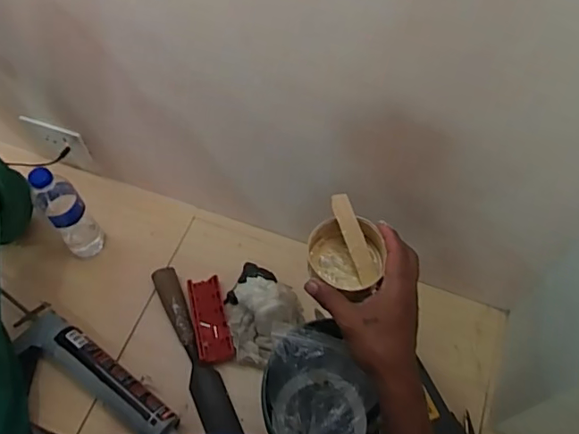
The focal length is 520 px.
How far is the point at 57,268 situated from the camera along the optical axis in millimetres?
887

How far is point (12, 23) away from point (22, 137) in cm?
31.0

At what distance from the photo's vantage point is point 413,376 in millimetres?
494

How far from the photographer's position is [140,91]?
0.73 meters

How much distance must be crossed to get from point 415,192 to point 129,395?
1.590 feet

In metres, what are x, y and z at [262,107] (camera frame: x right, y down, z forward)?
(-0.035, -0.139, 0.667)

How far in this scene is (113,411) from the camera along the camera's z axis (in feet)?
2.48

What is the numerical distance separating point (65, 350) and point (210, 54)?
1.543 feet

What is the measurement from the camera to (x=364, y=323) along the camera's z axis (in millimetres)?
498

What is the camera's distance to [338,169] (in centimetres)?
70.7

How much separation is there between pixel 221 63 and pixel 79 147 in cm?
40.7

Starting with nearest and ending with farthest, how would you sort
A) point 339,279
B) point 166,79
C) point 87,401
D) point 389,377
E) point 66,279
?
point 389,377, point 339,279, point 166,79, point 87,401, point 66,279

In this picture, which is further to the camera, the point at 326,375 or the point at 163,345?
the point at 163,345

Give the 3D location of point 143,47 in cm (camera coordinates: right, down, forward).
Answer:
(-18.3, -21.2, 65.7)

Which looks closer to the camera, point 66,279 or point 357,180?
point 357,180

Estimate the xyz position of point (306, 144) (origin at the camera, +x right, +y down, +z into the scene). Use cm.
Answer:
(2.3, -9.5, 68.4)

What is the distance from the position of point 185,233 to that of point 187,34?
0.40m

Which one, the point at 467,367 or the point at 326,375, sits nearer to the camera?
the point at 326,375

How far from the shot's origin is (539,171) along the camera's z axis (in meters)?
0.56

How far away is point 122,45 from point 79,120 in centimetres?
23.6

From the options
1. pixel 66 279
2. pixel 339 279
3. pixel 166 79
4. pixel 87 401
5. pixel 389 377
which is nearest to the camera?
pixel 389 377

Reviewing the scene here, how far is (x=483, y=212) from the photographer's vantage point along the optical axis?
0.68 meters

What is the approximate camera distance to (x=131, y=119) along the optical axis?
79.7cm
